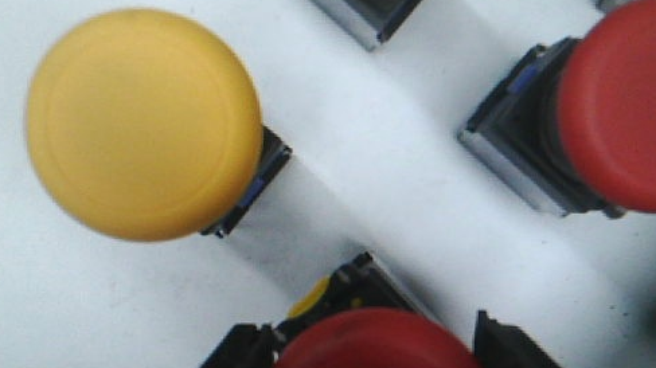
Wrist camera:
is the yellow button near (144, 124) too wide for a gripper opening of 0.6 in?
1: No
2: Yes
2

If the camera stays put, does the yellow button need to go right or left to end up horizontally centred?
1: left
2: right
2

